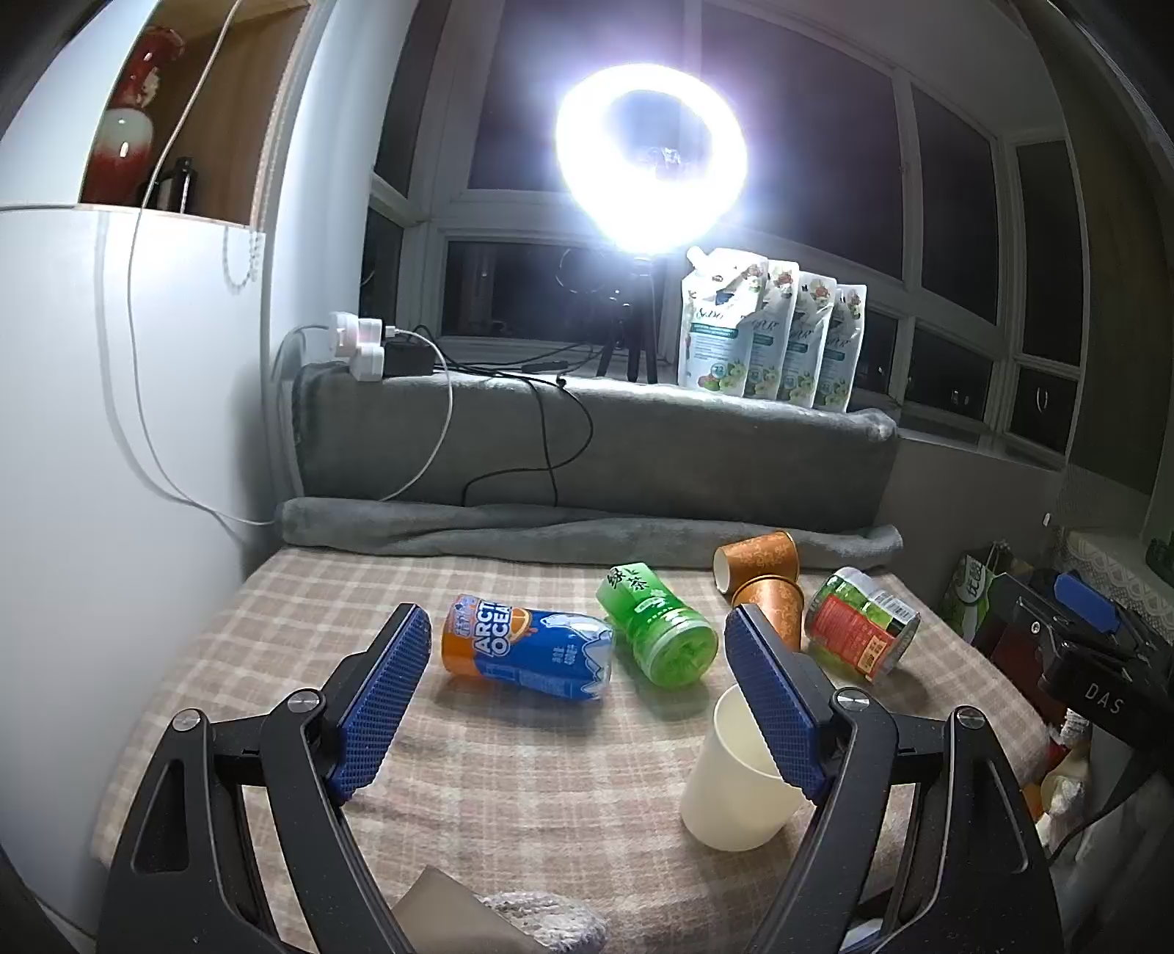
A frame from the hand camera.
Q: Does the cream paper cup at column 735, row 803 fall short of being as far from the camera as the green bottle at column 670, row 637?
A: Yes
Q: If the hand sits mid-frame, which side of it, left or right, has less room to spare because of the brown cup at column 780, row 597?
A: Right
Q: Which of the green bottle at column 670, row 637 or the cream paper cup at column 735, row 803 has the larger y coordinate if y increases upward in the image?
A: The green bottle
Q: Suppose scene points in front of the lens get negative z values. Which object's z is the minimum of the two, the cream paper cup at column 735, row 803 or the green bottle at column 670, row 637?
A: The green bottle
